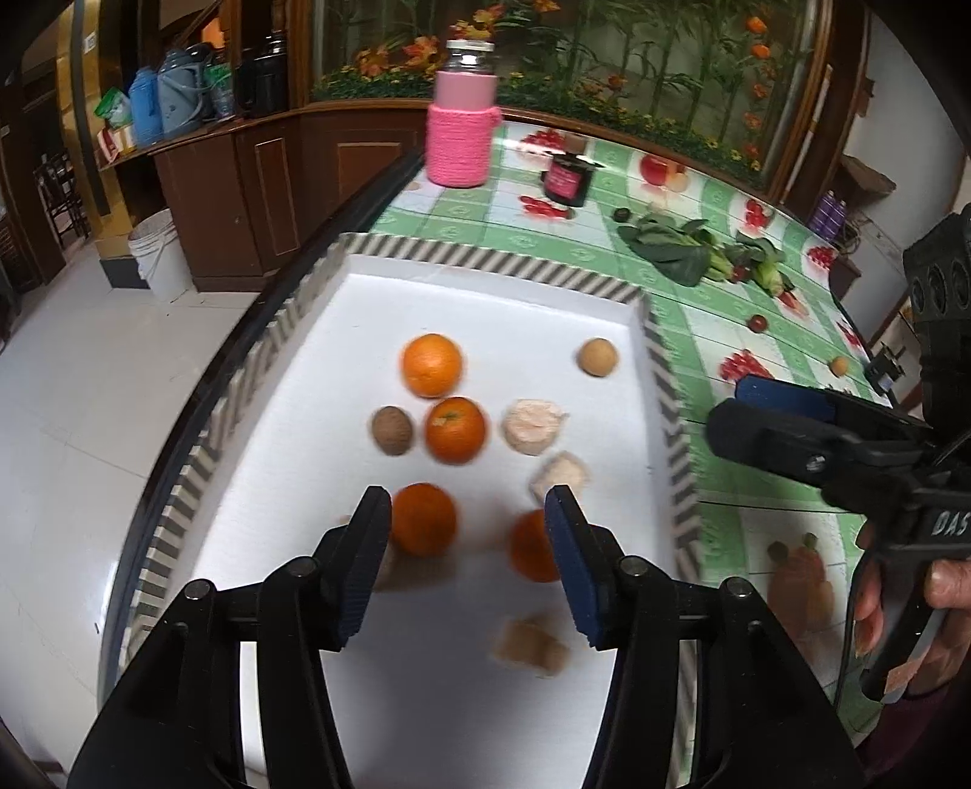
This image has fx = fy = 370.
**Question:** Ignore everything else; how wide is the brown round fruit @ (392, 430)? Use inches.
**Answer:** I'd say 0.8in.

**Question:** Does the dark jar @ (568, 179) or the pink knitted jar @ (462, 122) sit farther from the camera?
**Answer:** The dark jar is farther.

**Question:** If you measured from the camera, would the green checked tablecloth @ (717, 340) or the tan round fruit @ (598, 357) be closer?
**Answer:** The tan round fruit sits closer.

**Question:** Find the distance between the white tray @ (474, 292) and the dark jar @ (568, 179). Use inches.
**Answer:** It comes to 9.5in.

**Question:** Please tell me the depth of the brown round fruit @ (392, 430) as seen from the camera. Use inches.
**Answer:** 6.7in.

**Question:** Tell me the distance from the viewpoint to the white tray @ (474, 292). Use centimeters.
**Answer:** Around 26.4cm.

